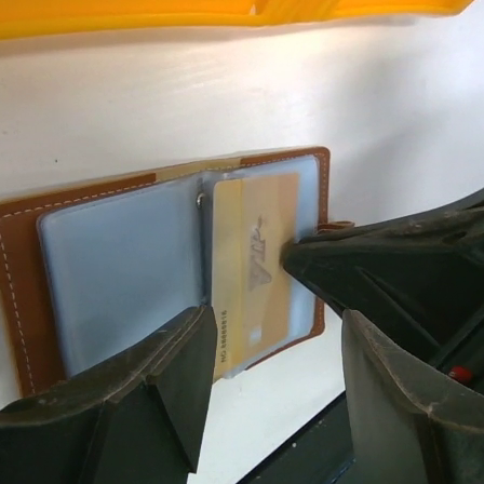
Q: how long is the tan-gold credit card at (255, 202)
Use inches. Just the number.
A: 3.4
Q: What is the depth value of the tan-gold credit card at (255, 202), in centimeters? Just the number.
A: 19.7
